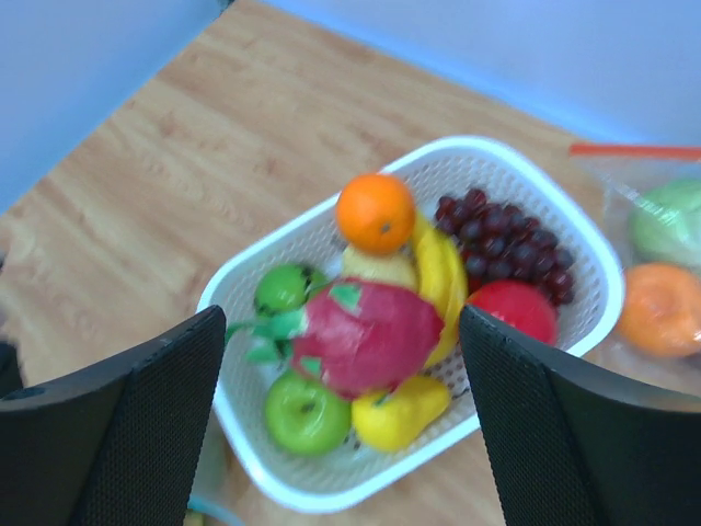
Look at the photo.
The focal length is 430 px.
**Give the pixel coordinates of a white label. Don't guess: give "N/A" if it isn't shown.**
N/A

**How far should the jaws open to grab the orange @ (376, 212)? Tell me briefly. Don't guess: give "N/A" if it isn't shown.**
About 71 mm across.

